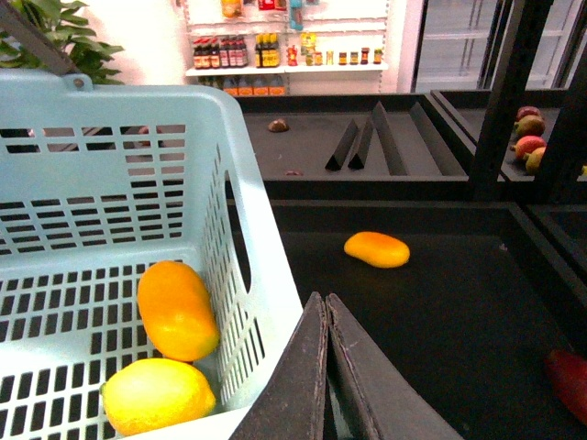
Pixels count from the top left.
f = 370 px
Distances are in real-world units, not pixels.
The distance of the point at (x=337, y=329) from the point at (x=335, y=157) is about 1010 millimeters.
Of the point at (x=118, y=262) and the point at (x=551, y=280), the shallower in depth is the point at (x=118, y=262).
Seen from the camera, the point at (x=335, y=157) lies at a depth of 1061 millimeters.
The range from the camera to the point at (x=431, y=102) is 1319 millimeters.
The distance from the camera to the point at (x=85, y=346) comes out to 346 millimeters.
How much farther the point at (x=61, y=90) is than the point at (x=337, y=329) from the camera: 204 millimeters.
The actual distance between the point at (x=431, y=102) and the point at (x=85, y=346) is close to 1323 millimeters.
